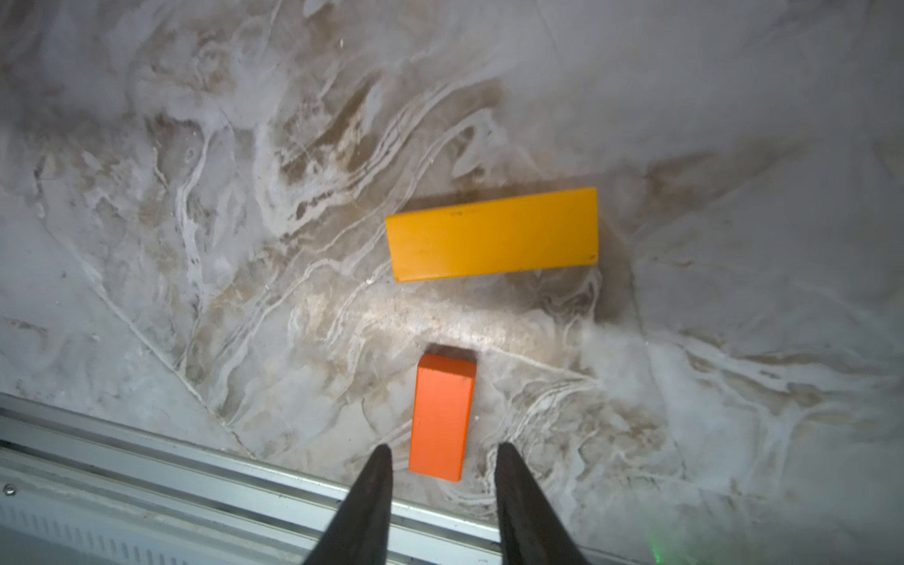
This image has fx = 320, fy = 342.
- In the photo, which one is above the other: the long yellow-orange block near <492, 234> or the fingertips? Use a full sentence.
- The long yellow-orange block near <492, 234> appears above the fingertips in the photo.
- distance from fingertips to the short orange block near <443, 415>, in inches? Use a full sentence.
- The short orange block near <443, 415> lies roughly 2.7 in from the fingertips.
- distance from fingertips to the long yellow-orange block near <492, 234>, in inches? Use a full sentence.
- The long yellow-orange block near <492, 234> lies roughly 3.2 in from the fingertips.
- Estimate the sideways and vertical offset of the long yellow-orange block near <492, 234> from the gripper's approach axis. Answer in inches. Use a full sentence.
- The sideways and vertical offset from the gripper's axis to the long yellow-orange block near <492, 234> is 0.7 in to the right and 1.7 in up.
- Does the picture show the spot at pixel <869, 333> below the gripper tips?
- No.
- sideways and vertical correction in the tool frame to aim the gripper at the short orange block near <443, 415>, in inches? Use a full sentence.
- The sideways and vertical offset from the gripper's axis to the short orange block near <443, 415> is 0.1 in to the left and 1.7 in down.
